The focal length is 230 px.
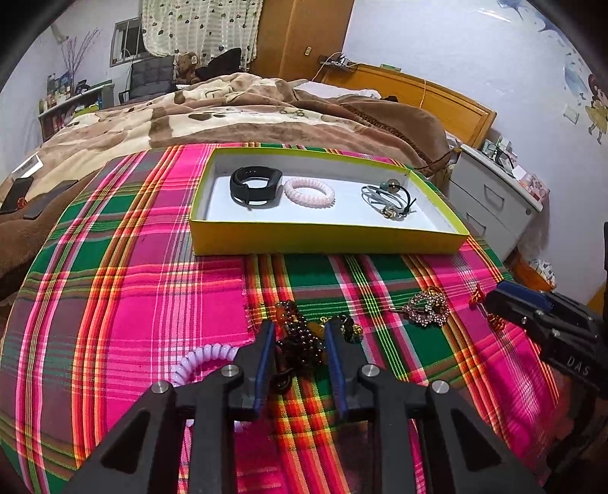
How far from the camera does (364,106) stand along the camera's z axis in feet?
2.72

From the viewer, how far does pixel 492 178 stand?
0.61 metres

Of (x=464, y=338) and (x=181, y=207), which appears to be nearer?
(x=464, y=338)

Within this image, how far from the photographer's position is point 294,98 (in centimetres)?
107.8

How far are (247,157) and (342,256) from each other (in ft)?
0.56

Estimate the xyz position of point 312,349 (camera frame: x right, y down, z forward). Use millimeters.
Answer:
(6, 46, 122)

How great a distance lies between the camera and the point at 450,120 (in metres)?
0.91

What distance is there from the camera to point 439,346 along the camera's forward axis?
5.91 inches

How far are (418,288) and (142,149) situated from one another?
62.7 centimetres

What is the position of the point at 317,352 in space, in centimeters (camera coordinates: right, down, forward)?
(0.9, 4.8, 12.3)

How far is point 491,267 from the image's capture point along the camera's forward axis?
0.783 feet

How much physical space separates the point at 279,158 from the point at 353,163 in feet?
0.33

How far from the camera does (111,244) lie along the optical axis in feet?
0.52

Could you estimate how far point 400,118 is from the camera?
756 millimetres

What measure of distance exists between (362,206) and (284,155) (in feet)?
0.38

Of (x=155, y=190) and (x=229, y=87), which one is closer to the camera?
(x=155, y=190)

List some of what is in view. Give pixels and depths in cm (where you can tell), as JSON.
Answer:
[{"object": "yellow box", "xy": [326, 239], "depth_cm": 18.0}, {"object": "plaid cloth", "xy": [125, 288], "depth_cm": 13.5}, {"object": "dark bead bracelet", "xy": [300, 338]}, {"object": "black band", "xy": [255, 186]}, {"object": "pink coil tie", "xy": [309, 191]}, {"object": "rhinestone charm", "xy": [427, 306], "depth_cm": 16.3}]

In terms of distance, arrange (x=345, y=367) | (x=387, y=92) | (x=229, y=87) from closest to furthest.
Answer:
(x=345, y=367) → (x=229, y=87) → (x=387, y=92)
